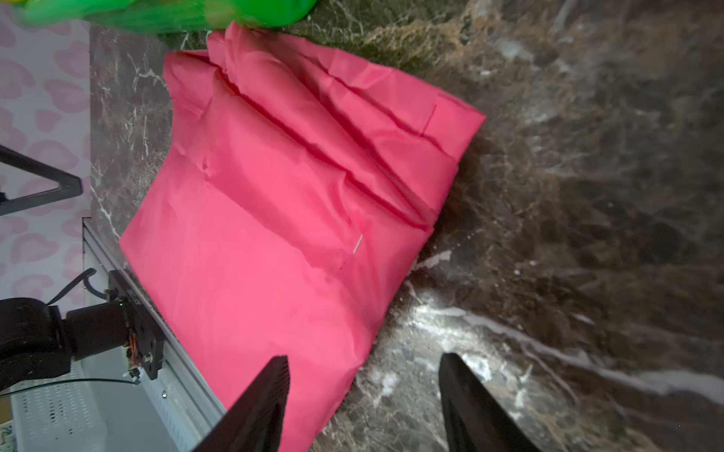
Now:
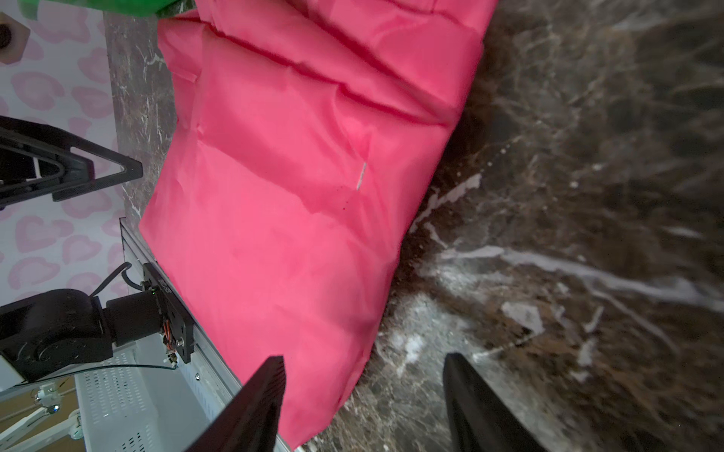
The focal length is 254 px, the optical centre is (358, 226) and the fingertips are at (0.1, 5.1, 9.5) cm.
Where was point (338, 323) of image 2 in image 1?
[327, 362]
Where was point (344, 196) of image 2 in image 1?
[342, 258]
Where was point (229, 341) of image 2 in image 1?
[217, 367]
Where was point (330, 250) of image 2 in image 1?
[326, 300]
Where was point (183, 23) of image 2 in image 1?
[192, 60]
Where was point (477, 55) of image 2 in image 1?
[453, 175]
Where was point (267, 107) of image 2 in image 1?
[278, 173]
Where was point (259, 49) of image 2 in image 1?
[275, 118]
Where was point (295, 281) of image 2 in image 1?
[292, 322]
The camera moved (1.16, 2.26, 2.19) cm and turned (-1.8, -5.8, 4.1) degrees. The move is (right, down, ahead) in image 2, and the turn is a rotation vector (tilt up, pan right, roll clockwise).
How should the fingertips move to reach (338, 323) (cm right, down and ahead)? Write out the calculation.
Same point in image 1: (327, 362)
Lens distortion: small, but non-square pixels can throw off triangulation
Depth by eye ≈ 11.5 cm
Right of the camera ≈ -0.9 cm
Down from the camera ≈ 4.1 cm
From the fingertips = (right, down, depth) − fingertips = (-0.9, 4.1, 11.5) − (0.1, 5.1, 9.5) = (-1.0, -1.0, 2.0) cm
Is that point where the fingertips would close? no
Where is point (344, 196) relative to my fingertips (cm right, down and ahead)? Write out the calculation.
Same point in image 1: (342, 258)
Lens distortion: small, but non-square pixels can throw off triangulation
Depth by eye ≈ 10.3 cm
Right of the camera = (x − centre x) × depth / focal length = (344 − 358) × 10.3 / 254 = -0.6 cm
Down from the camera = (y − centre y) × depth / focal length = (196 − 226) × 10.3 / 254 = -1.2 cm
From the fingertips = (right, down, depth) − fingertips = (-0.6, -1.2, 10.3) − (0.1, 5.1, 9.5) = (-0.7, -6.3, 0.8) cm
Is that point where the fingertips would close? no
